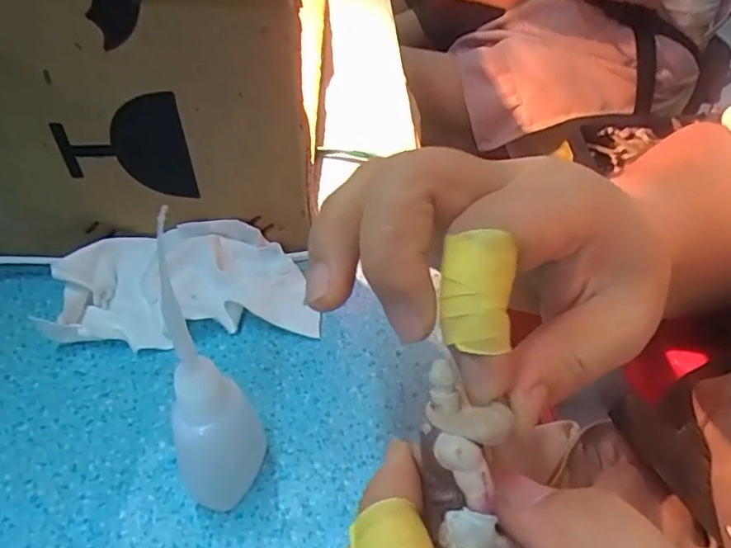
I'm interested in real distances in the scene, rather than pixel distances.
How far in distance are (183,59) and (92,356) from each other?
14.1 centimetres

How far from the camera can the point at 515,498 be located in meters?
0.133

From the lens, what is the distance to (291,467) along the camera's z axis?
0.225 meters

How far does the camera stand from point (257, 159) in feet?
0.887

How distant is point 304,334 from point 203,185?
0.289 ft

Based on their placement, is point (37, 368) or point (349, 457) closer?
point (349, 457)

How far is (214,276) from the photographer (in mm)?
288

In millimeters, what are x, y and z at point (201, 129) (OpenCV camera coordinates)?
(-74, -65, 256)

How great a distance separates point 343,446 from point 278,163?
0.134 m

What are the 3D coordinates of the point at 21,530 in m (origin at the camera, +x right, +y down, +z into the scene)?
(-0.126, 0.094, 0.210)

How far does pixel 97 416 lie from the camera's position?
244 mm

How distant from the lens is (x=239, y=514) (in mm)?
212

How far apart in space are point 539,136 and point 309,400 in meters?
0.608

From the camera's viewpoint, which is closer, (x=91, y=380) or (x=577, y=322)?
(x=577, y=322)

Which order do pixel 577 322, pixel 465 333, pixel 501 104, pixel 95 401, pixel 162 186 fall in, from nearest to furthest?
pixel 465 333 < pixel 577 322 < pixel 95 401 < pixel 162 186 < pixel 501 104

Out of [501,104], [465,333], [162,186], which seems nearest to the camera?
[465,333]

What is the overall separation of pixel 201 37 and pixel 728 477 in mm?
278

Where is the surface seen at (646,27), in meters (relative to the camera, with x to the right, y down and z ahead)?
(0.364, -0.320, 0.741)

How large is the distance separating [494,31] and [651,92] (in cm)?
26.3

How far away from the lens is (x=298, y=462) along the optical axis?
8.94 inches

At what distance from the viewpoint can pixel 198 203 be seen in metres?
0.285

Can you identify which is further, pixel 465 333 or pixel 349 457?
pixel 349 457

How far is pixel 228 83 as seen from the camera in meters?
0.240
